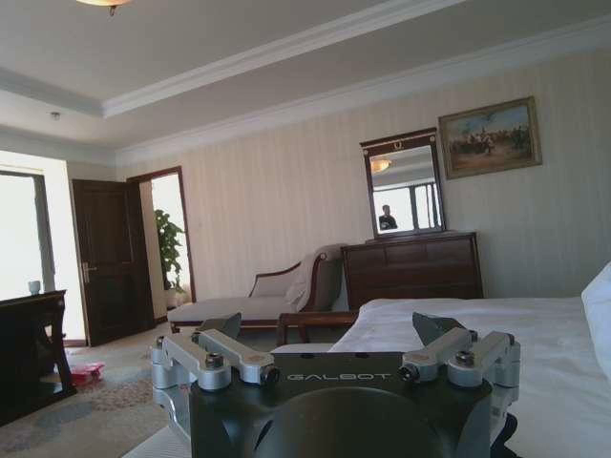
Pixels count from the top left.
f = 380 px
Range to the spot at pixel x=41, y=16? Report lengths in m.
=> 2.38 metres
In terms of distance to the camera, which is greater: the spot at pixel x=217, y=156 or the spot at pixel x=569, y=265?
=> the spot at pixel x=217, y=156
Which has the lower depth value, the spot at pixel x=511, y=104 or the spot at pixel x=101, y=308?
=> the spot at pixel x=511, y=104
